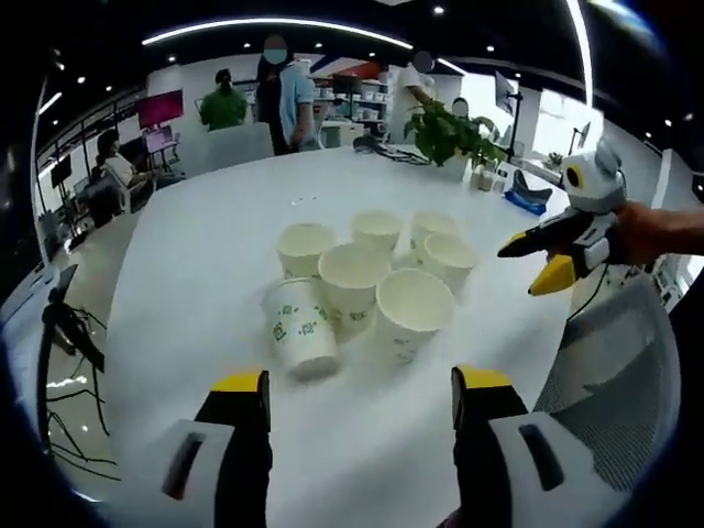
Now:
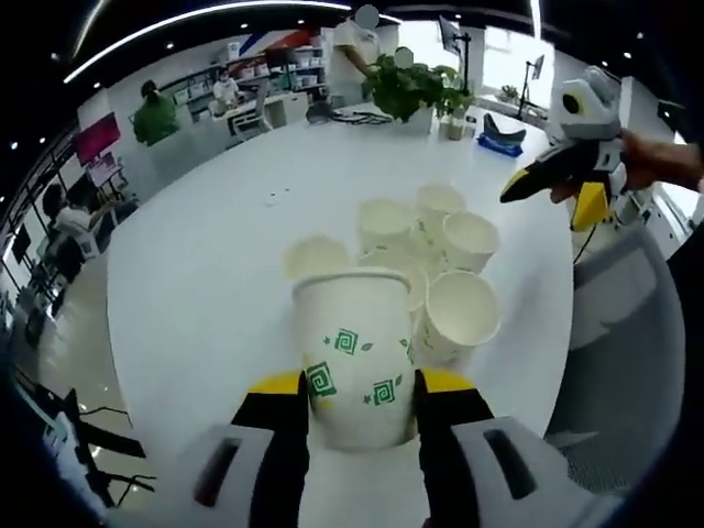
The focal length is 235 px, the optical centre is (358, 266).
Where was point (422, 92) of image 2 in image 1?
[458, 140]
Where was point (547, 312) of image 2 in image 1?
[522, 350]
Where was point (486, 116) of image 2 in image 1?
[517, 171]
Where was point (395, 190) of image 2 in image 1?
[406, 218]
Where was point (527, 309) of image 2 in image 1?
[500, 341]
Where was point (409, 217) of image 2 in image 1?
[397, 227]
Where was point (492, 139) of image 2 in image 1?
[519, 195]
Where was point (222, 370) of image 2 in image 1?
[203, 310]
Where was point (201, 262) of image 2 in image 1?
[222, 232]
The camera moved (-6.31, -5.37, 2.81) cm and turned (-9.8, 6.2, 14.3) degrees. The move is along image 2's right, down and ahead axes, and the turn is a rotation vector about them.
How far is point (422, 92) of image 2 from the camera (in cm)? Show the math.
In image 1: (458, 140)
Lens distortion: too large to triangulate
Estimated depth ≈ 59.0 cm
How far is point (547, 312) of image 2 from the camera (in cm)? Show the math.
In image 1: (522, 350)
Lens distortion: too large to triangulate
Estimated depth ≈ 25.2 cm
